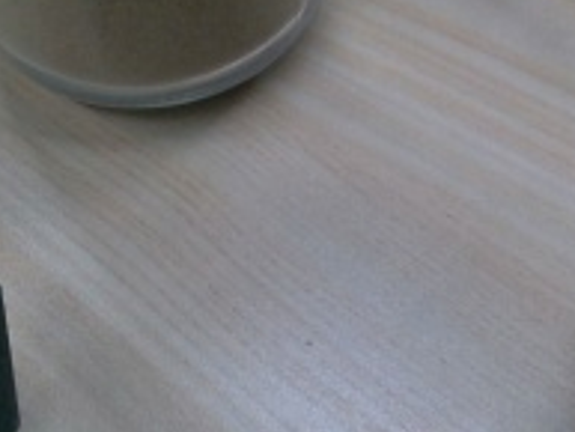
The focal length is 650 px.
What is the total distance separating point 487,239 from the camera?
0.155 meters

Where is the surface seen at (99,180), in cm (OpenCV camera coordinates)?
(-4.6, -0.9, 15.9)

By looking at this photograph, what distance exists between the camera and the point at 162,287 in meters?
0.144

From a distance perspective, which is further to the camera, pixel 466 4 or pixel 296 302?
pixel 466 4

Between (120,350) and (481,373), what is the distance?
77 millimetres

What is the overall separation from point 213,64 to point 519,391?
0.336 feet

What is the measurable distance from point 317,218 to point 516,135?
59mm

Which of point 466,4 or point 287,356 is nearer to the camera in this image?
point 287,356

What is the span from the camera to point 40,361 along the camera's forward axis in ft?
0.438

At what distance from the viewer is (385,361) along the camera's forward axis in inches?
5.40

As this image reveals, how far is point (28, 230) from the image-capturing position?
150 millimetres

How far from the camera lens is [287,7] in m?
0.165

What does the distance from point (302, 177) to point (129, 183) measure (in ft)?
0.139

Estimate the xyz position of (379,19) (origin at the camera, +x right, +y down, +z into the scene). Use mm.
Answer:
(26, -56, 192)

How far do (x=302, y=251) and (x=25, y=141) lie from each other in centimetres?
7.6

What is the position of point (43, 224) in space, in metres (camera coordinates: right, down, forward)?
(-0.058, 0.002, 0.151)

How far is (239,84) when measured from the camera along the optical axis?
0.176m

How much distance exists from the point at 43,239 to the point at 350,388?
78 mm

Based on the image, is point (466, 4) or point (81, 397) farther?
point (466, 4)

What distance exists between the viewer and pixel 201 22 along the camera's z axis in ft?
0.491

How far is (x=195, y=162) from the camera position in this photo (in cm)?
16.3
